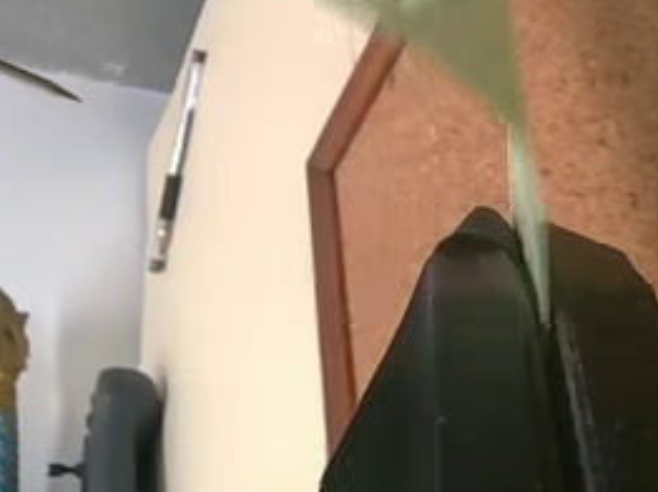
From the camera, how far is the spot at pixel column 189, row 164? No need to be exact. 64 centimeters.
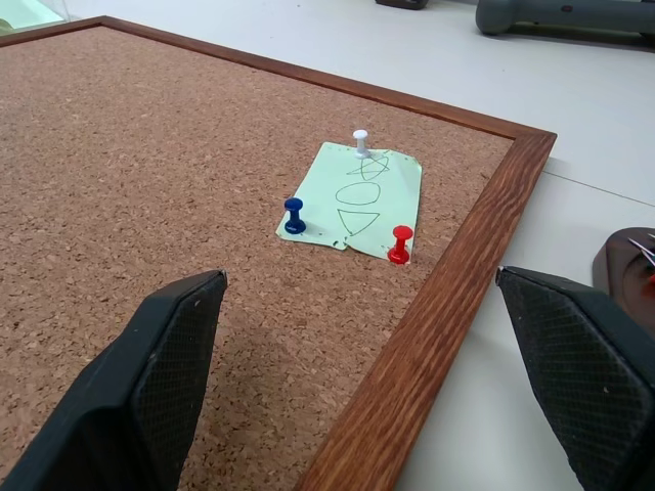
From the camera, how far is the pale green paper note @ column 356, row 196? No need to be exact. 16 centimeters.
